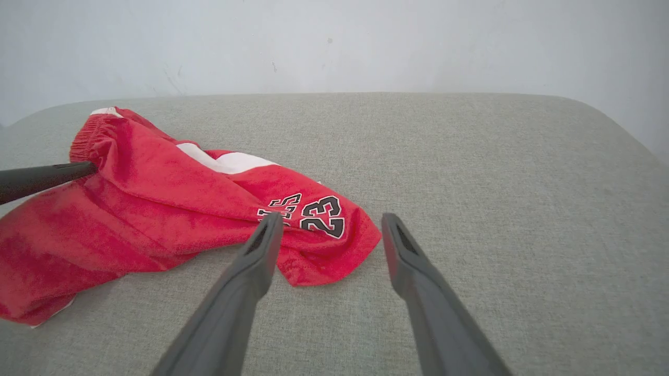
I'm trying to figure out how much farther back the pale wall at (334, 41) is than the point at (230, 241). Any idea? 30.2 cm.
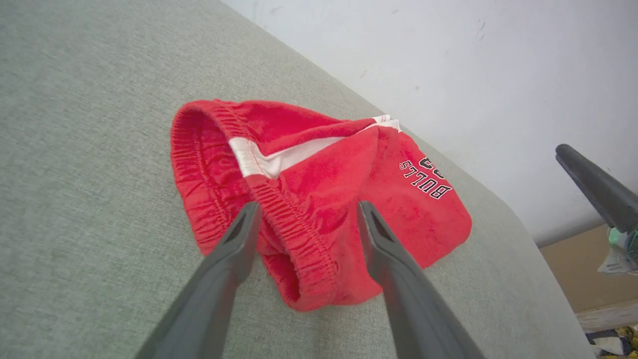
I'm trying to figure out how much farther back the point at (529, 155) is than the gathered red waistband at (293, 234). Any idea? 55.0 cm.
